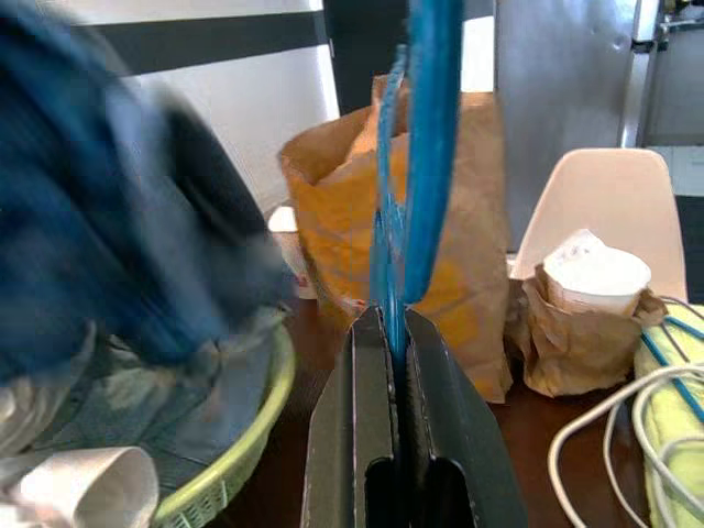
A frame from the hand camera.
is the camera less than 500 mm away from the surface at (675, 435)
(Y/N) Y
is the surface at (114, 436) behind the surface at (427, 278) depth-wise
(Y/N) Y
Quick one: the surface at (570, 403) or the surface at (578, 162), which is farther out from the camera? the surface at (578, 162)
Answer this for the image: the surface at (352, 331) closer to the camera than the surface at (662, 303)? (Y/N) Y
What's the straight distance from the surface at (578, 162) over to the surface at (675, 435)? roughly 739 mm
